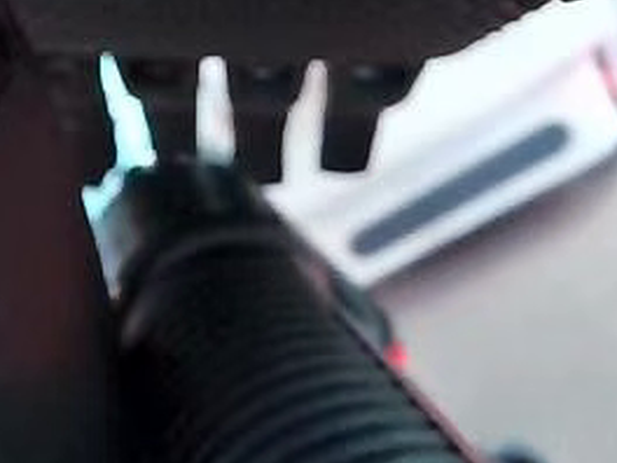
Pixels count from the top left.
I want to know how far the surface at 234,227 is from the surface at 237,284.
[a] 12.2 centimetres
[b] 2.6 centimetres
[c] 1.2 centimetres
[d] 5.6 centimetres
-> c
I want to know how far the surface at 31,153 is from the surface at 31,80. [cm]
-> 0.7 centimetres.
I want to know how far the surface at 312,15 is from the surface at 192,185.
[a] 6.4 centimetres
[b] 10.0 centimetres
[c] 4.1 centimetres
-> c
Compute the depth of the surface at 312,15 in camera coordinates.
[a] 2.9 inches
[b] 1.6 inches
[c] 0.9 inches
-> a
